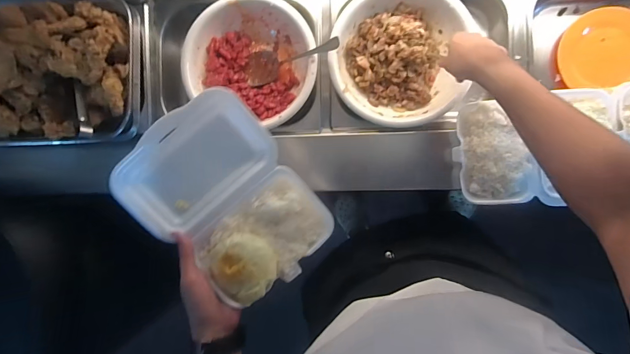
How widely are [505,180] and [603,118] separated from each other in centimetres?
17.1

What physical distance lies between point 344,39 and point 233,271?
46.0cm

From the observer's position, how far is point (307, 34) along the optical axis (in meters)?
0.618

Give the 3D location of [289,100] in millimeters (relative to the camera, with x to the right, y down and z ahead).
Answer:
(-51, -149, 671)

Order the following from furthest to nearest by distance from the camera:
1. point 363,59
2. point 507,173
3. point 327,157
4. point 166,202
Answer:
point 327,157 > point 363,59 > point 507,173 > point 166,202

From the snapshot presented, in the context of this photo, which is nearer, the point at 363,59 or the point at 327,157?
the point at 363,59

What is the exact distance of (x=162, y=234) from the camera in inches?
16.79

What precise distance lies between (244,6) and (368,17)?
0.234 m

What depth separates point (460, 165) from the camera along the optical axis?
23.27 inches

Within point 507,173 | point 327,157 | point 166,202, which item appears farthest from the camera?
point 327,157

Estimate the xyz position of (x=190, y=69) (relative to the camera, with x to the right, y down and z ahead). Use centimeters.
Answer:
(-23.7, -20.5, 65.1)

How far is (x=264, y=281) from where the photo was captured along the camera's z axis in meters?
0.416

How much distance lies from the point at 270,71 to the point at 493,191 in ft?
1.491

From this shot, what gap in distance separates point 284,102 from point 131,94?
10.92 inches

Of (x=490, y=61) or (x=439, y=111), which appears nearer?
(x=490, y=61)

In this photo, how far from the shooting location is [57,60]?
57.2 cm

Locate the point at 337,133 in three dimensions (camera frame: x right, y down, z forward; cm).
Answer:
(4.0, -8.3, 64.9)

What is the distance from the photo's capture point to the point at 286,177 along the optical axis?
0.435 m

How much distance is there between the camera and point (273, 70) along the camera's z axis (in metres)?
0.678

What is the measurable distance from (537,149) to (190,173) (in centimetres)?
41.4

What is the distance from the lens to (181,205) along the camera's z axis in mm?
434

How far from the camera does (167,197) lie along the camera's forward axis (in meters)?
0.425

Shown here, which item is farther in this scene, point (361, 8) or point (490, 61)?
point (361, 8)
